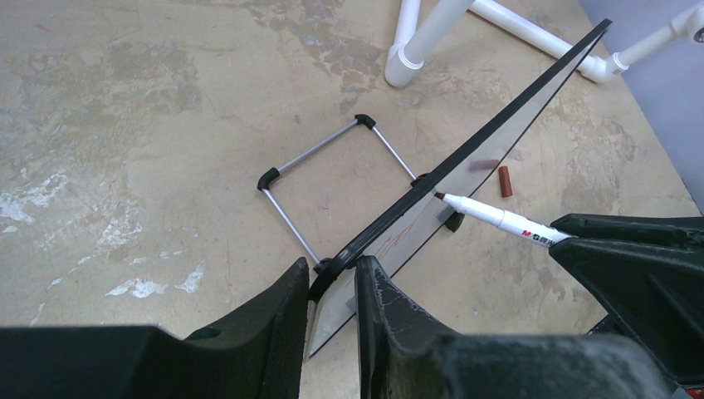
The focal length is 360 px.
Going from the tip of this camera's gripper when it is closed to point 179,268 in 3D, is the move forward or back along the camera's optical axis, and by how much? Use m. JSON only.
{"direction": "forward", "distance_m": 0.154}

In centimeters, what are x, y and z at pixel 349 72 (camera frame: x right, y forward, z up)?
(-0.9, 42.7, 15.6)

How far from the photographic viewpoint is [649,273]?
14.5cm

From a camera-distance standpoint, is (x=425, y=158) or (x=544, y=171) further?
(x=544, y=171)

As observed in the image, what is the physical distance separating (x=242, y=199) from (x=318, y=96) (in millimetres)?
147

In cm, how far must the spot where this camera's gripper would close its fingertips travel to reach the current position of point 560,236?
10.3

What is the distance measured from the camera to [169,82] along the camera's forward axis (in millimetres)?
345

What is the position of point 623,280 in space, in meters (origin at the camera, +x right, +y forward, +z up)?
(0.115, 0.152, -0.033)

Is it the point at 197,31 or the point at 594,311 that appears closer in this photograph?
the point at 197,31

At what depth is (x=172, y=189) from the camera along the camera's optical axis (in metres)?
0.318

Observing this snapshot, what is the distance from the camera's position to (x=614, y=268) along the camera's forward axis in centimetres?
15.1

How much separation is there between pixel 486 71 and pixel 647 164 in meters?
0.341

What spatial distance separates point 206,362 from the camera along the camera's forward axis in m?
0.044

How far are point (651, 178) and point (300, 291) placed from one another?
704mm

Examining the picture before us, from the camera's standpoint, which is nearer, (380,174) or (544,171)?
(380,174)

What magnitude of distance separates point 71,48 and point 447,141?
0.401 meters

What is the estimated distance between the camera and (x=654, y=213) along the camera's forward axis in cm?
56.9

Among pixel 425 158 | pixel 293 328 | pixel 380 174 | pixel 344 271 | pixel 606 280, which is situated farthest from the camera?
pixel 425 158

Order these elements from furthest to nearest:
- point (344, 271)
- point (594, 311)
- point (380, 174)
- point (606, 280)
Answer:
1. point (594, 311)
2. point (380, 174)
3. point (606, 280)
4. point (344, 271)

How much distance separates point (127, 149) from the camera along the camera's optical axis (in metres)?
0.314

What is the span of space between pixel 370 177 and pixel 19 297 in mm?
312

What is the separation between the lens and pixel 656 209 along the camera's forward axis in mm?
573

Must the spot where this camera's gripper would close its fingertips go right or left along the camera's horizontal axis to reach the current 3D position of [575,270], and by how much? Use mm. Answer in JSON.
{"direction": "right", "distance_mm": 107}

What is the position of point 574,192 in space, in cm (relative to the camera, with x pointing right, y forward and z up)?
(31.5, 51.3, 1.5)

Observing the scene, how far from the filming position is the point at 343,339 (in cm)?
33.7

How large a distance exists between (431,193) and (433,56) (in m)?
0.389

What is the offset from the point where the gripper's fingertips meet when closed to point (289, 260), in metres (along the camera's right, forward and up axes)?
(-0.057, 0.190, -0.030)
